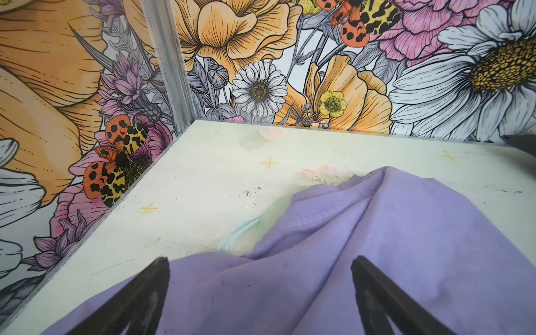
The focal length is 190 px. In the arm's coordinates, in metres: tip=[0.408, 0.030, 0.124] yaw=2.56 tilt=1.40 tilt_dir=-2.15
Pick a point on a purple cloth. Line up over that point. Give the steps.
Purple cloth: at (377, 231)
Where the gripper would land: (260, 325)
Error right in the image: about 0.104 m
Error up in the image: about 0.053 m
Image right, in the arm's axes = (cos(yaw), sin(yaw)) = (cos(2.56), sin(2.56)) = (-0.836, 0.549)
Image up, in the arm's axes = (-sin(yaw), cos(yaw)) = (-0.549, -0.836)
Move = error right * image right + error up * image up = 0.104 * (-0.836, 0.549) + 0.053 * (-0.549, -0.836) = (-0.116, 0.013) m
Target = tip + move = (0.408, 0.030) + (-0.116, 0.013) = (0.292, 0.043) m
Length of the move = sqrt((-0.116)^2 + 0.013^2) = 0.117 m
Lined up before moving (within 0.02 m)? 0.117 >= 0.02, so no
